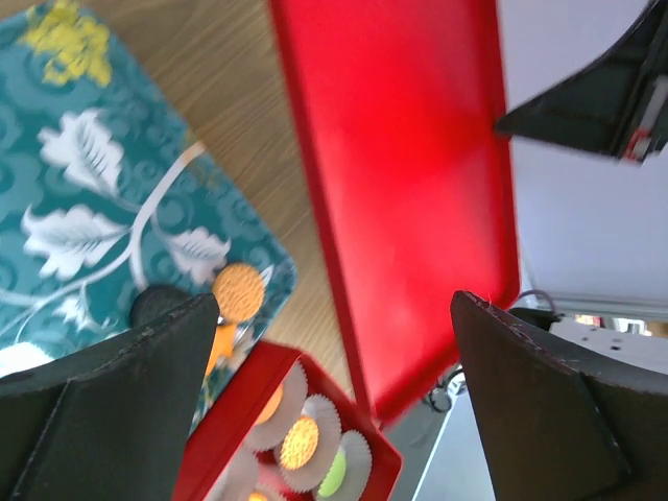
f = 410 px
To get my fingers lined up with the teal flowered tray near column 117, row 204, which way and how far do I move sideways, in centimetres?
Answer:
14.9 to the left
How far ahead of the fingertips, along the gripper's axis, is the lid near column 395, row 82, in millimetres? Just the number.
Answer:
136
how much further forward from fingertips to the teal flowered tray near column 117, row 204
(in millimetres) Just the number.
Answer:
123
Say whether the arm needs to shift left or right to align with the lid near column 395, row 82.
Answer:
right
